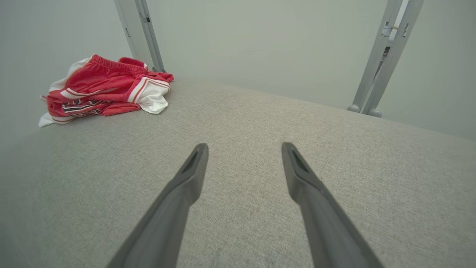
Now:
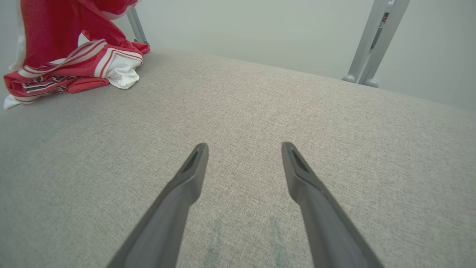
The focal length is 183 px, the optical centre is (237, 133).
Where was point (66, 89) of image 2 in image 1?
[100, 112]
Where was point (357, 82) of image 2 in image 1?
[362, 111]
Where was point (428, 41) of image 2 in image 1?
[426, 76]
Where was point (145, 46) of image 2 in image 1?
[170, 75]
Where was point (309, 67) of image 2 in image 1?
[315, 97]
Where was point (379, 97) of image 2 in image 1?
[385, 127]
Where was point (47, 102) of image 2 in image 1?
[82, 123]
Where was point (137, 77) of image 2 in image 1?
[166, 104]
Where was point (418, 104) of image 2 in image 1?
[421, 133]
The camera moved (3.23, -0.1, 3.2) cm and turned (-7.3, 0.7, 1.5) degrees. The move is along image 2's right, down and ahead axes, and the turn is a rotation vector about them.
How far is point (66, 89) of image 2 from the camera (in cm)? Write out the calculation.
Match in image 1: (100, 112)
Lens distortion: too large to triangulate
Estimated depth ~ 34.7 cm
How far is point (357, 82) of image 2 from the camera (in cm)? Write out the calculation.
Match in image 1: (362, 111)
Lens distortion: small
With the camera's turn undone = (362, 111) rotated by (7.3, -0.7, -1.5) degrees = (361, 84)
Shift in x = 361 - 357 = 4 px, too small to triangulate
Estimated depth ~ 60.5 cm
